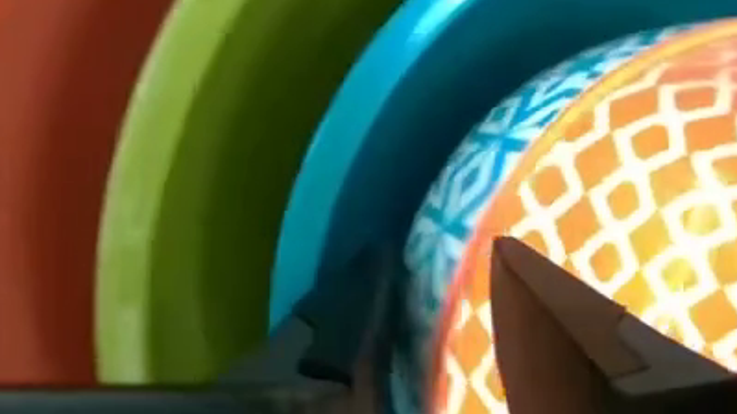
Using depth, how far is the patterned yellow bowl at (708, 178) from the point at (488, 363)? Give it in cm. 6.2 centimetres.
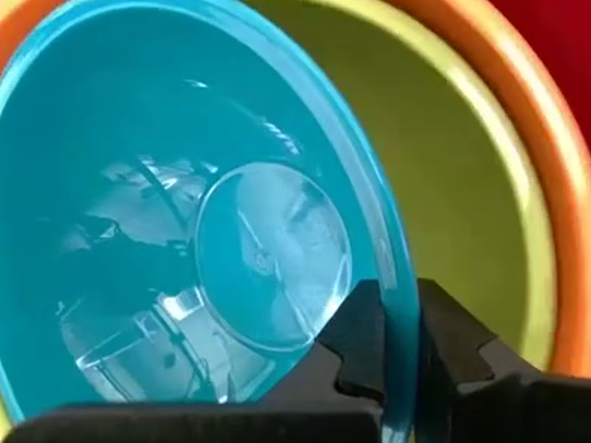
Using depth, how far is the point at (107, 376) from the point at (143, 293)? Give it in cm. 2.6 centimetres.
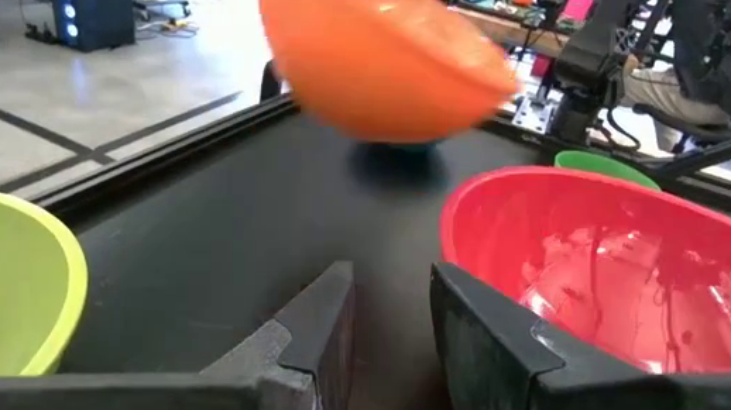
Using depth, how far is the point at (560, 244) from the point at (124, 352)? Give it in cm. 28.3 centimetres.
